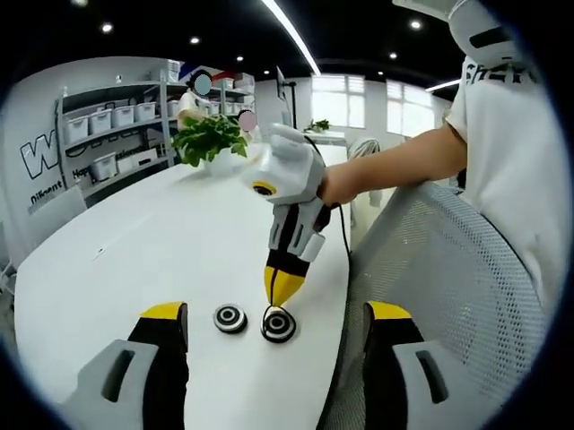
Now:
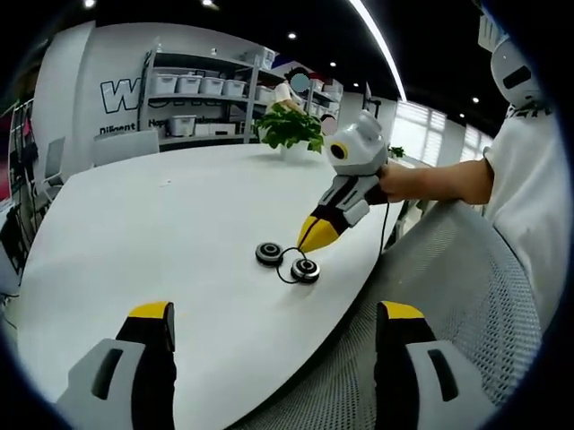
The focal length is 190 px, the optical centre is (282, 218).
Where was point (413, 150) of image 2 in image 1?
[338, 118]
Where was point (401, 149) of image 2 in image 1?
[325, 121]
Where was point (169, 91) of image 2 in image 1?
[83, 136]
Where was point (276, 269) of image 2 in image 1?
[243, 335]
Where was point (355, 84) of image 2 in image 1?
[266, 72]
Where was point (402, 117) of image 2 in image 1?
[319, 91]
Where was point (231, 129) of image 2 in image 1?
[153, 154]
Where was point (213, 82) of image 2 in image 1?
[124, 112]
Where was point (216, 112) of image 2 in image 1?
[135, 141]
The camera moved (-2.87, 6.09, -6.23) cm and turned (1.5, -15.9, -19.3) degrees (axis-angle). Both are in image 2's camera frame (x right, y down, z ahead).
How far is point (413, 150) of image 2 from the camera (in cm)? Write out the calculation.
Match in image 1: (338, 118)
Lens distortion: too large to triangulate
Depth ~ 436.3 cm
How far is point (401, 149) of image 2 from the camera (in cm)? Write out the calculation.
Match in image 1: (325, 121)
Lens distortion: too large to triangulate
Depth ~ 376.3 cm
